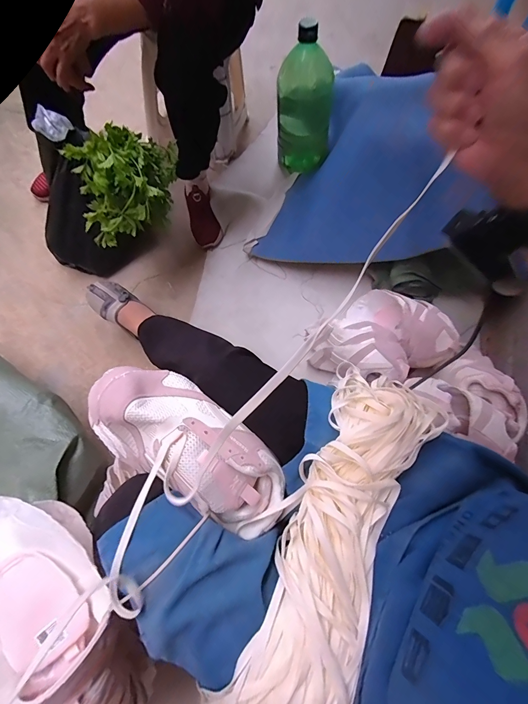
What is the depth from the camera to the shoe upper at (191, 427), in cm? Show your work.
Edge pixels: (98, 498), (284, 498)
Real size across the line of sight ≈ 21.5 cm
Size in the image = 284 − 98 = 186 px
Focal length ≈ 330 px
Depth = focal length × real size / size in the image = 330 × 21.5 / 186 = 38.1 cm
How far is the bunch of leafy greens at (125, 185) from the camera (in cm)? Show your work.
Edge pixels: (112, 122), (112, 247)
Real size across the line of sight ≈ 26.4 cm
Size in the image = 247 − 122 = 125 px
Depth = focal length × real size / size in the image = 330 × 26.4 / 125 = 69.7 cm
